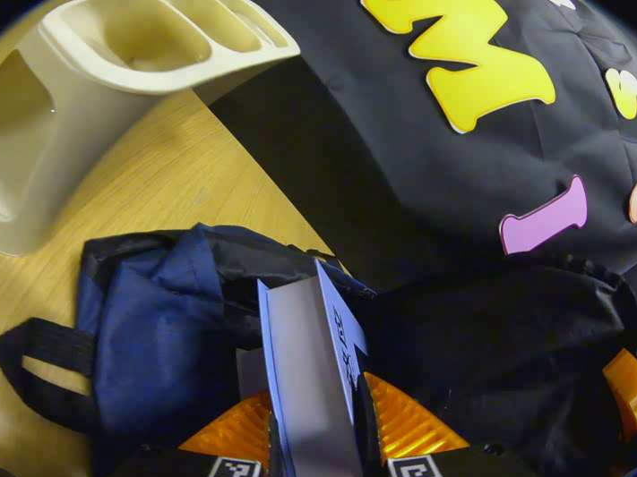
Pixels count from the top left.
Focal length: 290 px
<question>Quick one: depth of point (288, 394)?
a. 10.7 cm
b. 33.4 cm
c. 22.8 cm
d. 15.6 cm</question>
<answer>a</answer>
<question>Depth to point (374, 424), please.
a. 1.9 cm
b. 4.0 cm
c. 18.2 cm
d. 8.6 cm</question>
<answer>d</answer>
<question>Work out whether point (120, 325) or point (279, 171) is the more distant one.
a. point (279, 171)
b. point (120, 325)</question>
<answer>a</answer>
